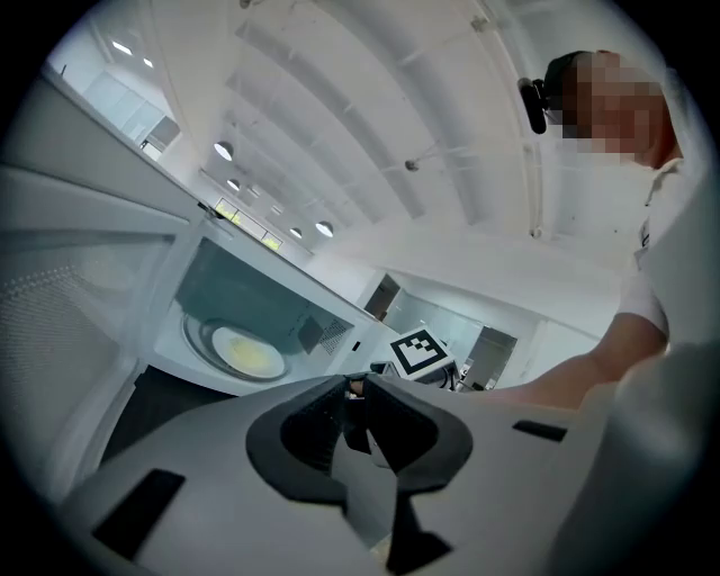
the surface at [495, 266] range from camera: 237 centimetres.
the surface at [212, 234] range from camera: 16 centimetres.
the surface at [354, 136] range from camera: 261 centimetres.
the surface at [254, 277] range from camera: 43 centimetres.
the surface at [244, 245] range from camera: 19 centimetres.
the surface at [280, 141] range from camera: 340 centimetres.
